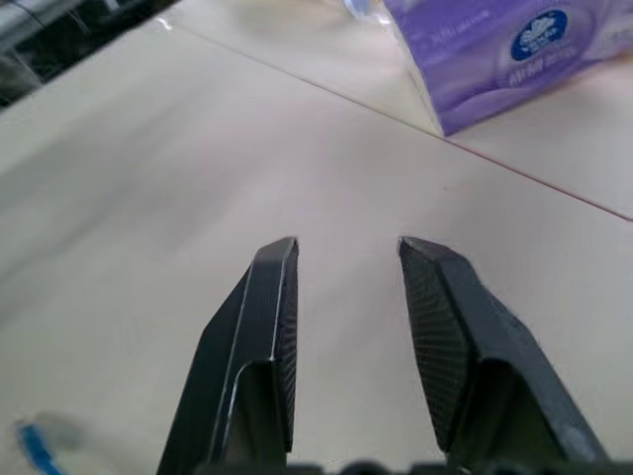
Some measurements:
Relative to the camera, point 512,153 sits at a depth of 23.6 cm.
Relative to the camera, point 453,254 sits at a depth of 7.8 cm.
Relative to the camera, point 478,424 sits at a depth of 6.3 cm.
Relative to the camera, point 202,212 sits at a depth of 27.8 cm.
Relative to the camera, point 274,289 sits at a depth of 7.1 cm.
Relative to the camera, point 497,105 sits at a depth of 24.6 cm.
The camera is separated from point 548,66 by 23.6 cm.
